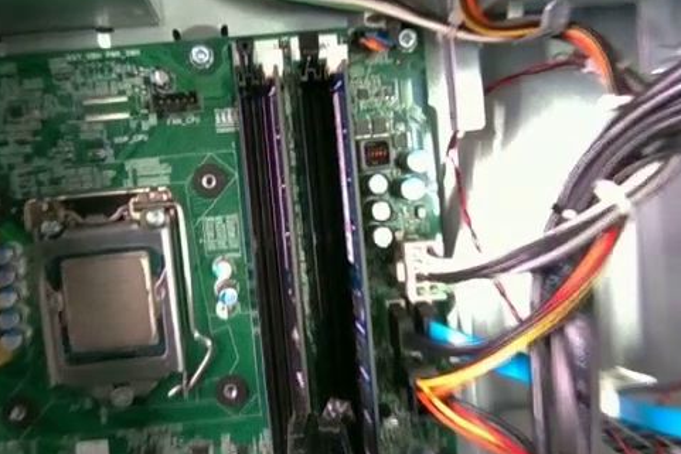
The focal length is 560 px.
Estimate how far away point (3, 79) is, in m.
0.192
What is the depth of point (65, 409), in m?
0.197
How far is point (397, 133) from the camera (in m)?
0.198
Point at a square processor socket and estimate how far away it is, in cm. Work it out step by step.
Position in the image: (106, 287)
Edges: (102, 255), (115, 352)
Size in the image = sqrt((115 - 102)^2 + (352 - 255)^2) = 98 px
True size ≈ 3.3 cm
Depth = focal length * true size / size in the image = 560 * 3.3 / 98 = 18.9 cm
